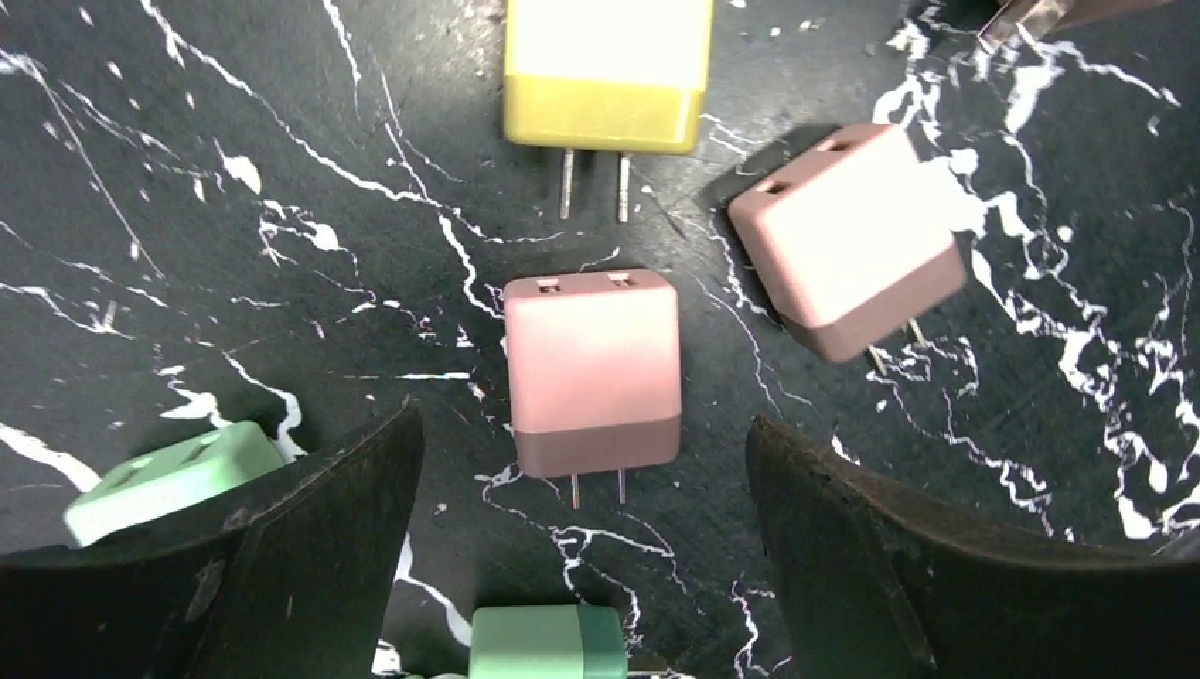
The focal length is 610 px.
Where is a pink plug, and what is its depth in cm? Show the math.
Location: (589, 321)
Edges: (588, 274), (601, 470)
Size in the image = sqrt((601 - 588)**2 + (470 - 274)**2) = 196 px
Actual size ~ 4.8 cm
Depth = focal length * actual size / size in the image = 610 * 4.8 / 196 = 14.9 cm
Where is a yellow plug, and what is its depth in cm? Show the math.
Location: (606, 57)
Edges: (504, 111), (701, 111)
Size in the image = 701 - 504 = 197 px
Actual size ~ 4.0 cm
Depth = focal length * actual size / size in the image = 610 * 4.0 / 197 = 12.4 cm
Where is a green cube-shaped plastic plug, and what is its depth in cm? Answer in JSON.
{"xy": [181, 474], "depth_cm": 13.8}
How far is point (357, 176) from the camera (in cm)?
14.4
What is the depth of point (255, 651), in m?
0.076
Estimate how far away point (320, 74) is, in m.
0.136
